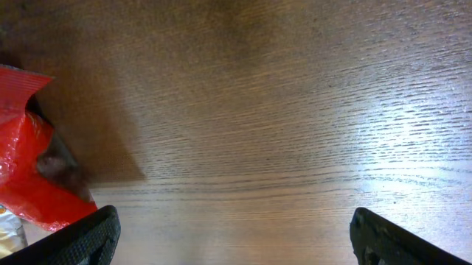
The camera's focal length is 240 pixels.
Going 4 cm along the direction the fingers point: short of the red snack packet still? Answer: yes
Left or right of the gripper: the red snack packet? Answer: left
